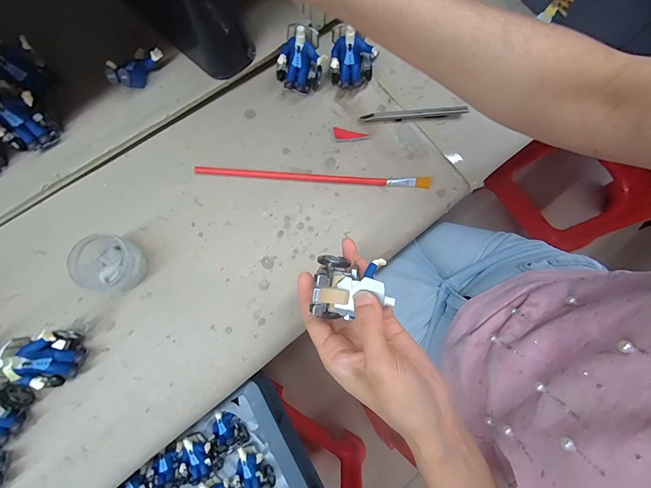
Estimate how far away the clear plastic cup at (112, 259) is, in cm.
32.5
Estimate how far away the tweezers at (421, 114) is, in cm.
38.0
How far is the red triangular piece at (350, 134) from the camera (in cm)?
37.4
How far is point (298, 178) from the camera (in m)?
0.36
